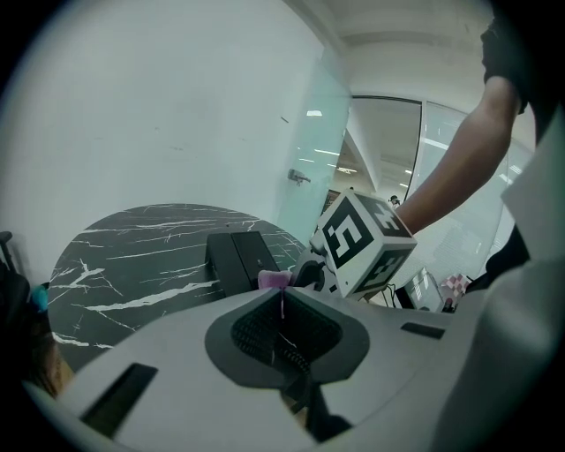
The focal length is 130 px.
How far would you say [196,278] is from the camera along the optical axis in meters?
0.242

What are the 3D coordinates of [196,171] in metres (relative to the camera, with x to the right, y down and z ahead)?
(-0.447, -0.278, 0.605)

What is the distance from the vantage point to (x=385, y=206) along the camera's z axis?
11.8 cm

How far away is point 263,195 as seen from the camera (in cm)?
97.8

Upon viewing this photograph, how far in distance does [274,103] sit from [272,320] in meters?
1.137

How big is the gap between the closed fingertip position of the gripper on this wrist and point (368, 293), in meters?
0.084

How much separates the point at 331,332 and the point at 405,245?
0.296ft

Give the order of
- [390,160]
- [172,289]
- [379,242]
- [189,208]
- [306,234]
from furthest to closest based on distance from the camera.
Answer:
[390,160] → [306,234] → [189,208] → [172,289] → [379,242]

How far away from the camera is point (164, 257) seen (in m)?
0.256

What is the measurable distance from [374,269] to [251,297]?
0.314ft

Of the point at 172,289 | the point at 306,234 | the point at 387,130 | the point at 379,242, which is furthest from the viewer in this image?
the point at 387,130

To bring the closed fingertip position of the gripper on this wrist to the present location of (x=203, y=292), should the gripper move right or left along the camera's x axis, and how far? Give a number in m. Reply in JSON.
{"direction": "left", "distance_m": 0.157}

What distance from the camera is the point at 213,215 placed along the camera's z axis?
57.7 cm

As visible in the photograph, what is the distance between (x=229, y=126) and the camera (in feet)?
2.068

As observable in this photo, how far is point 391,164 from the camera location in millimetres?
3525

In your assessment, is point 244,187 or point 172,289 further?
point 244,187

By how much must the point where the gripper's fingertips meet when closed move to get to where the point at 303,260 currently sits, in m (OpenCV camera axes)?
(0.027, 0.006, 0.100)

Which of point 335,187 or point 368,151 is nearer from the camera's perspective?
point 368,151

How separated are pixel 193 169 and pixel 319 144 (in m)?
1.159

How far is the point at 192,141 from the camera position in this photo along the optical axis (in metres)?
0.530

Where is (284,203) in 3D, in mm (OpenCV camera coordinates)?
(27, -186, 1165)

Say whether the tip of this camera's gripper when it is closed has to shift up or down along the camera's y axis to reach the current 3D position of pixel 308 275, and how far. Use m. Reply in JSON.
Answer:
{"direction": "down", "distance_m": 0.029}

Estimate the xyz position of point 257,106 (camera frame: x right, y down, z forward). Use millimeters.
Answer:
(-155, -756, 680)

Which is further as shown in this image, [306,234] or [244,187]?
[306,234]

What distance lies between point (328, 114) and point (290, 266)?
5.086ft

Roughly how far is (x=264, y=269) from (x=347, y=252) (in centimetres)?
17.7

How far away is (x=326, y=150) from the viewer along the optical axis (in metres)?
1.320
